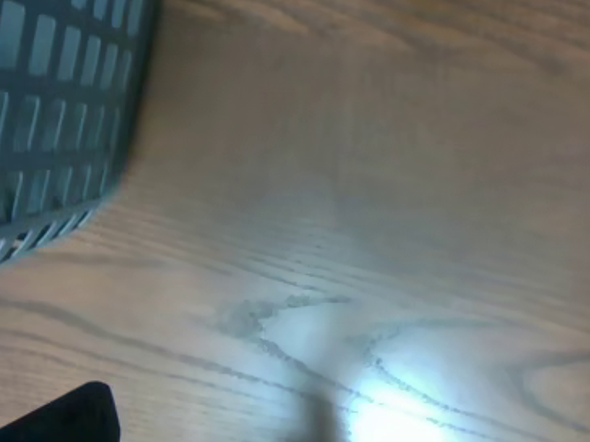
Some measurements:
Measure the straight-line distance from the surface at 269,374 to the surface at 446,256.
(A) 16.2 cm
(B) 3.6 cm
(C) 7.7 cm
A

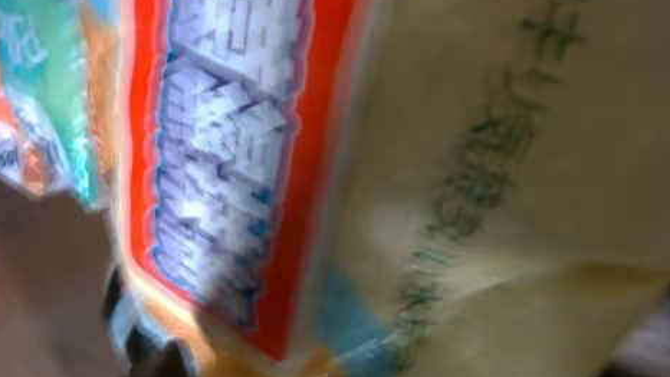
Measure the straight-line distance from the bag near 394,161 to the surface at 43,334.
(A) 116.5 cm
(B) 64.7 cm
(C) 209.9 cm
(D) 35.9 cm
D

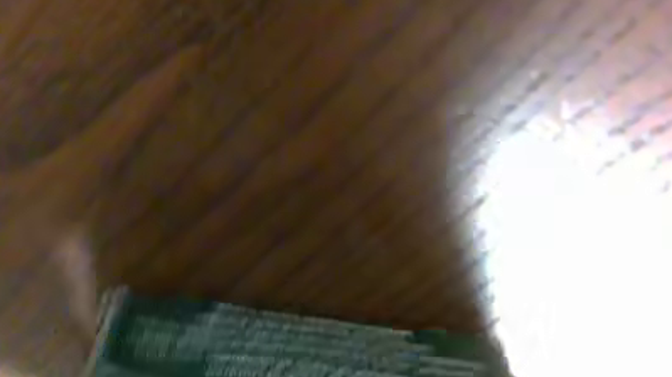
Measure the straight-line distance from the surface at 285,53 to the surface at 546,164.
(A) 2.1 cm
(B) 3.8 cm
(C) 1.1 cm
B

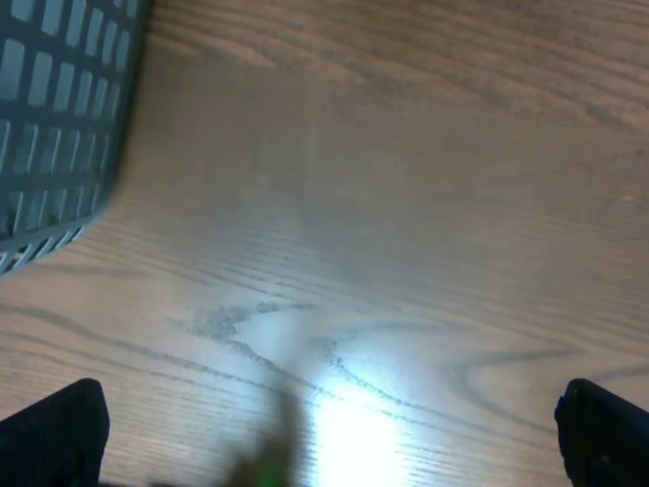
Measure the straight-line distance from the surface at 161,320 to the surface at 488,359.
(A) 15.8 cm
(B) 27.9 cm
B

